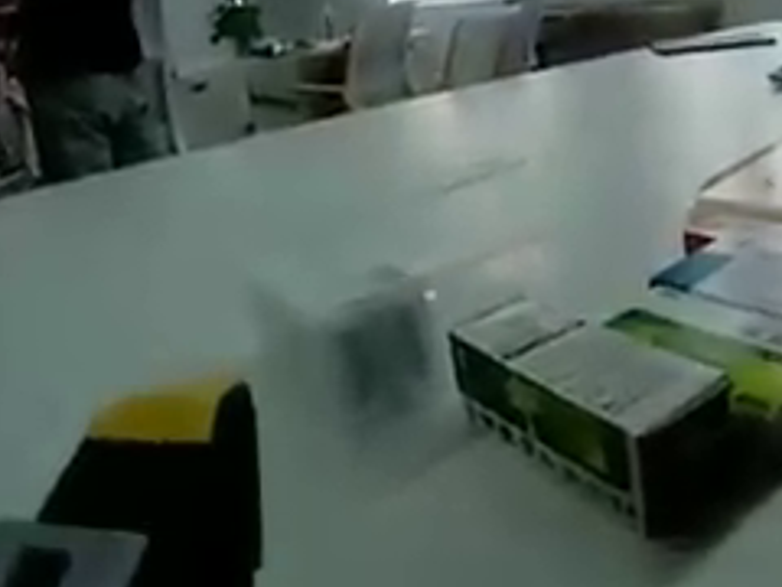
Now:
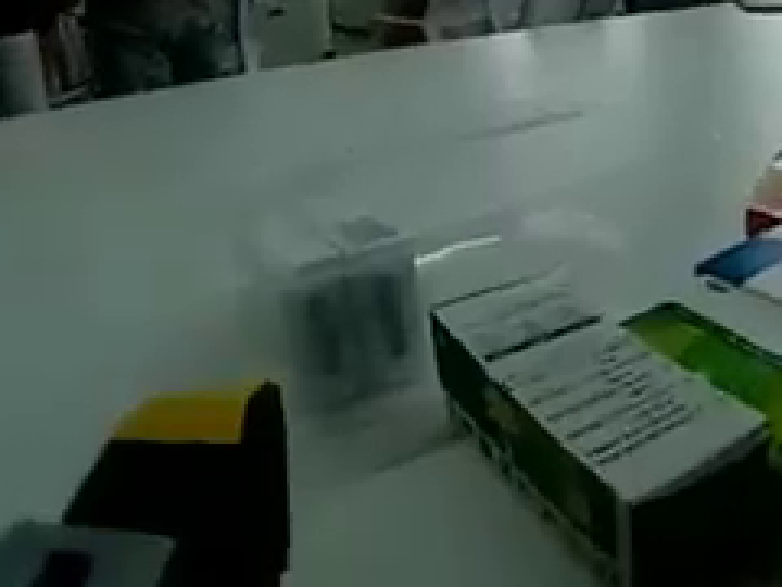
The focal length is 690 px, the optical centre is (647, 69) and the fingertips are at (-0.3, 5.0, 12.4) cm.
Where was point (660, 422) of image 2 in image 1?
[649, 383]
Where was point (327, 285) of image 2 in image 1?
[359, 320]
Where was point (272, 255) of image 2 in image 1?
[299, 303]
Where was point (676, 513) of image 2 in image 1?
[672, 440]
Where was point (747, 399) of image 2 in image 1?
[710, 363]
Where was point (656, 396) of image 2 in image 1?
[643, 367]
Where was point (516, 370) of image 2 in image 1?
[531, 362]
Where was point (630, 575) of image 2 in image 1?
[641, 498]
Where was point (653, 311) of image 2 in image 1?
[623, 315]
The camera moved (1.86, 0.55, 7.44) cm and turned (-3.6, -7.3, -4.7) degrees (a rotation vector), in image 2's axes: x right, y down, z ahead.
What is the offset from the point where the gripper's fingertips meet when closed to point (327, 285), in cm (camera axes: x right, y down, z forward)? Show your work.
Match in image 1: (359, 320)
Lens distortion: noticeable, but triangulation still works here
Corrected for the turn = (359, 320) rotated by (3.6, 7.3, 4.7) degrees = (445, 243)
Parallax in x = 445 − 327 = 118 px
Pixels from centre = 445 − 647 = -202 px
Depth = (focal length × move right − pixels from centre × move ahead) ÷ parallax = (690 × 1.86 − (-202) × 7.44) ÷ 118 = (1283.4 − (-1502.88)) ÷ 118 = 2786.28 ÷ 118 = 23.6 cm
Right of the camera ≈ -12.3 cm
Down from the camera ≈ 8.3 cm
Offset = (right, down, depth) − fingertips = (-12.3, 8.3, 23.6) − (-0.3, 5.0, 12.4) = (-12.0, 3.3, 11.2) cm
Between the fingers? no
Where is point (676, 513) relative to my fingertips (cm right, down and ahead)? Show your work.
Match in image 1: (672, 440)
Lens distortion: too large to triangulate
Estimated depth ≈ 15.1 cm
Right of the camera ≈ 0.7 cm
Down from the camera ≈ 11.4 cm
Offset = (right, down, depth) − fingertips = (0.7, 11.4, 15.1) − (-0.3, 5.0, 12.4) = (1.0, 6.4, 2.7) cm
Between the fingers? no
